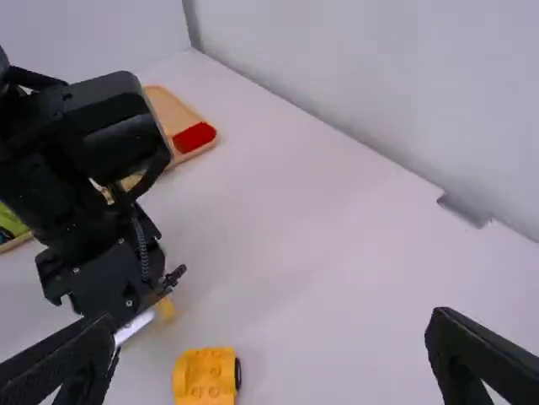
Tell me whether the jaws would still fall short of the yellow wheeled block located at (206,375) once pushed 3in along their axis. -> yep
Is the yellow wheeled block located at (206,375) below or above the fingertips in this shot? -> The yellow wheeled block located at (206,375) appears below the fingertips in the shot.
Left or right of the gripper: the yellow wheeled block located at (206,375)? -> In this image, the yellow wheeled block located at (206,375) sits on the gripper's left.
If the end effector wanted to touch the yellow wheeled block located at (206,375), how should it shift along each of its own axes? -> Measured from the fingertips in gripper coordinates, the yellow wheeled block located at (206,375) lies 2.3in left, 7.5in down and 5.0in forward.
